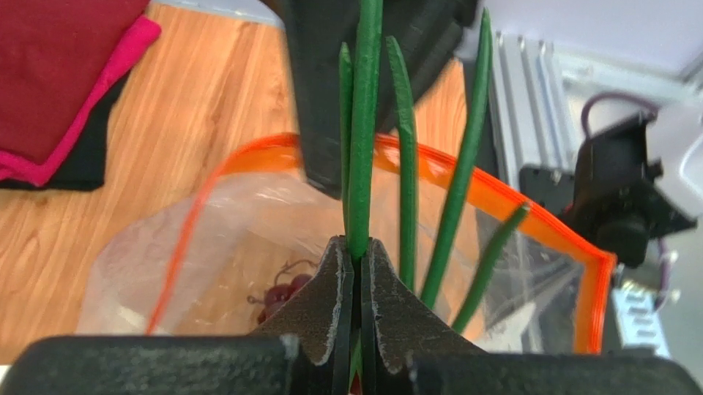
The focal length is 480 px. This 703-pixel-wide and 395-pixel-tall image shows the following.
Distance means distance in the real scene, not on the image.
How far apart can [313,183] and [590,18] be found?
22.88 inches

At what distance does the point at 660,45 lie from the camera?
60.6 centimetres

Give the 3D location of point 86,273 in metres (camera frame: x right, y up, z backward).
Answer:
(-0.199, -0.057, -0.358)

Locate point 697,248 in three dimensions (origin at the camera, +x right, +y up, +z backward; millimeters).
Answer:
(357, -53, -478)

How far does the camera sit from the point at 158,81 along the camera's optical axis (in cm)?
46.6

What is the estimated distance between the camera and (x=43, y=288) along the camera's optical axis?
1.137 ft

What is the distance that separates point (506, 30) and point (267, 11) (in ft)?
1.00

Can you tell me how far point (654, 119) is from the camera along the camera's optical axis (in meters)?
0.33

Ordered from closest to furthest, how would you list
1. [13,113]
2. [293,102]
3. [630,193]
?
[293,102]
[630,193]
[13,113]

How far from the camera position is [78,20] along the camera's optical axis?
0.43 m

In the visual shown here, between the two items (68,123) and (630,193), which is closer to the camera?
(630,193)

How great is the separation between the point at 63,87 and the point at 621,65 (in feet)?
2.12

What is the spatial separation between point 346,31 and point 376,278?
0.09m

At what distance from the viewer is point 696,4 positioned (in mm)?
552

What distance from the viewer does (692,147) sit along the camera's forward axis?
0.29 meters

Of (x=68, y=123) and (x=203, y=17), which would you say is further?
(x=203, y=17)

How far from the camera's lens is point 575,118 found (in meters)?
0.56
